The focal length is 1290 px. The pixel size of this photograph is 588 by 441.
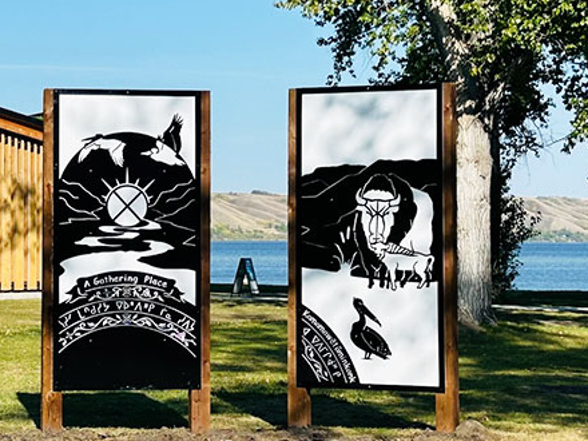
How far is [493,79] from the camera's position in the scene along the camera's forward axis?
2422 cm

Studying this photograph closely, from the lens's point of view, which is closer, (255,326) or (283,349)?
(283,349)

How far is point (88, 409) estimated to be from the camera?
12.5 meters

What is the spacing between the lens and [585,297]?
35.4 m

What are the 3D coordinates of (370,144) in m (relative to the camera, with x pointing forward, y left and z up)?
(11.55, -0.67, 0.67)

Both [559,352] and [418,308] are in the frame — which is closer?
[418,308]

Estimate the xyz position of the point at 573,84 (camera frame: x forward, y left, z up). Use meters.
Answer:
(30.35, -6.32, 3.10)

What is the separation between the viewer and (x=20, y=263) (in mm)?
29890

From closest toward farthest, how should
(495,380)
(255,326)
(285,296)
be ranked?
(495,380), (255,326), (285,296)

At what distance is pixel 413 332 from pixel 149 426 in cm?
249

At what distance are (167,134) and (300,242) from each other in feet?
5.08

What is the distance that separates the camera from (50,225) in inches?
428

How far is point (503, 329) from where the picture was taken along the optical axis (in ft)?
78.1

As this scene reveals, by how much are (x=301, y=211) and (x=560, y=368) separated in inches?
288

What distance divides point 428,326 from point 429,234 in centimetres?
80

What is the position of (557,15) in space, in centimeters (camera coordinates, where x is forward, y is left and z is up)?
(2286, -450, 354)

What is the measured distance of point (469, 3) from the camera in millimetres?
22348

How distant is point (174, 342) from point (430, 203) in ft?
8.32

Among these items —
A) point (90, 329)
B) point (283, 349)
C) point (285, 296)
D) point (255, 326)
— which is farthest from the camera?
point (285, 296)

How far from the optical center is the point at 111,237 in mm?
11037

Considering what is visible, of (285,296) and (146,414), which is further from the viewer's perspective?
(285,296)

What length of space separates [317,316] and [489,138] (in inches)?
571

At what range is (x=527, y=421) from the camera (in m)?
12.5
